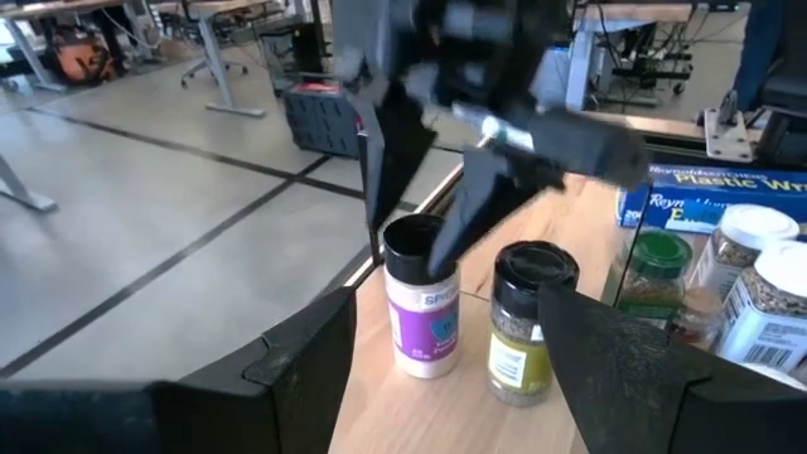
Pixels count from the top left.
left or right of the jaws: the black-capped spice jar at (534, 264)
Tell me briefly.
=> I'd say right.
Determine whether the white-capped jar at (754, 226) is within 40 cm of the end-effector fingertips. (yes/no)
=> yes
Depth to the black-capped spice jar at (534, 264), please. Give it in cm. Tell me briefly.
=> I'd estimate 21.7 cm.
